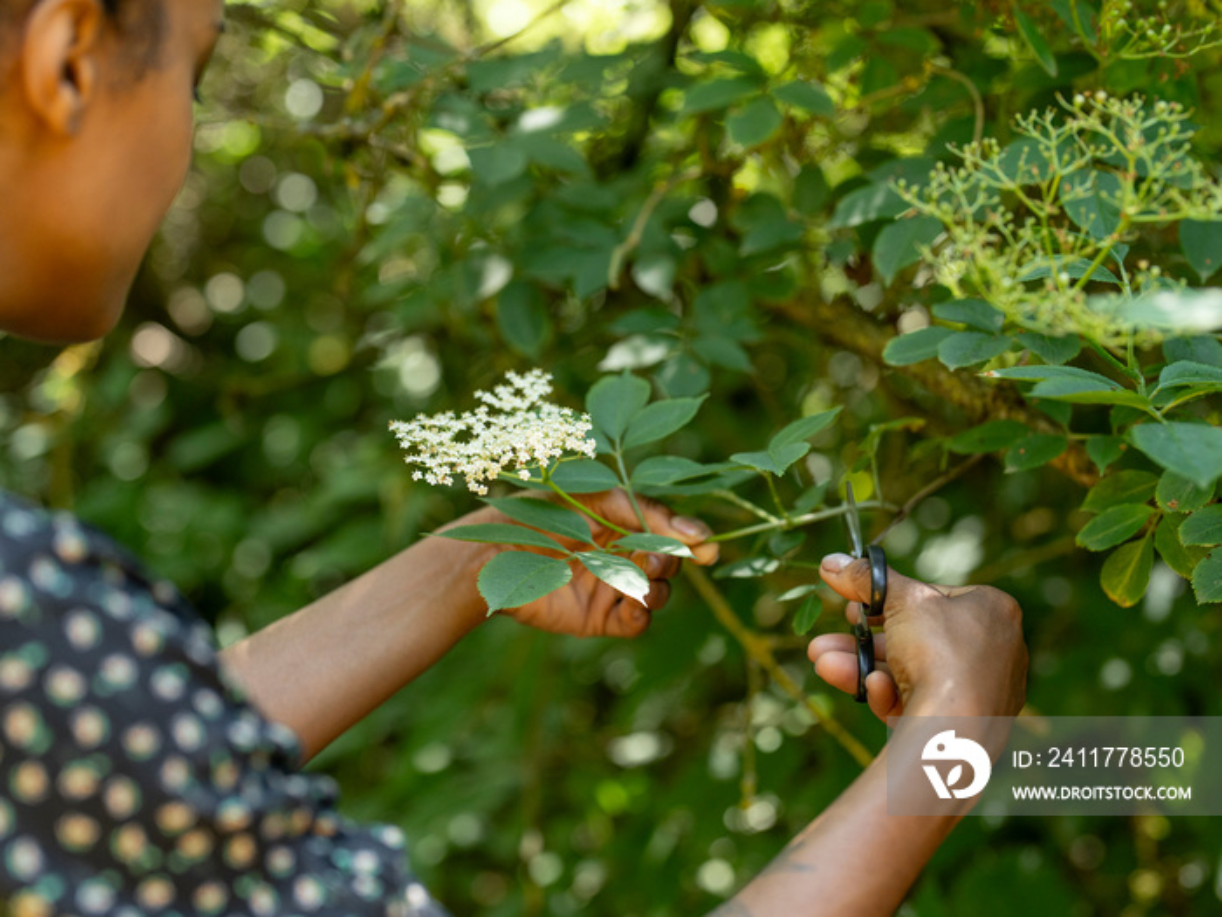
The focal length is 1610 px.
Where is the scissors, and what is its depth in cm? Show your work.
Location: (873, 594)
Endpoints: (851, 484), (865, 701)
Size in pixels = √((865 - 851)² + (701 - 484)²) = 217 px
Actual size ≈ 10.1 cm
Depth = focal length · actual size / size in pixels = 1610 · 10.1 / 217 = 74.9 cm
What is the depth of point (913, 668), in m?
0.714
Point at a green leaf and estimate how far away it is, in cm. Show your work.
Location: (1050, 374)
Endpoints: (981, 372), (1119, 385)
Size in pixels = √((1119 - 981)² + (385 - 372)²) = 139 px
Actual size ≈ 5.8 cm
Depth = focal length · actual size / size in pixels = 1610 · 5.8 / 139 = 67.2 cm
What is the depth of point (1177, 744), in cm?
111.4
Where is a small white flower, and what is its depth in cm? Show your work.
Location: (494, 435)
Endpoints: (407, 453), (587, 416)
Size in pixels = √((587 - 407)² + (453 - 416)²) = 184 px
Actual size ≈ 8.7 cm
Depth = focal length · actual size / size in pixels = 1610 · 8.7 / 184 = 76.1 cm
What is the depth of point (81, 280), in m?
0.726
